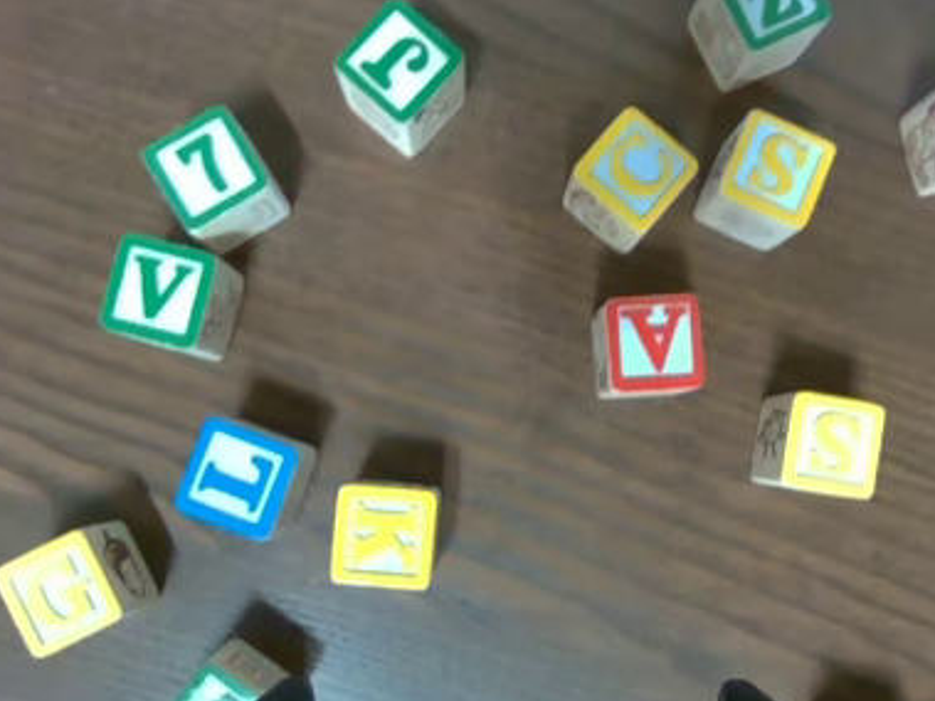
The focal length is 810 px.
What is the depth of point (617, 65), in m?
0.278
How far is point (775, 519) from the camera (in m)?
0.279
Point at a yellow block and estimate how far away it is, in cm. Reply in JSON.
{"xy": [383, 539], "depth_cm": 24.3}
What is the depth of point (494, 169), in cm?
27.6
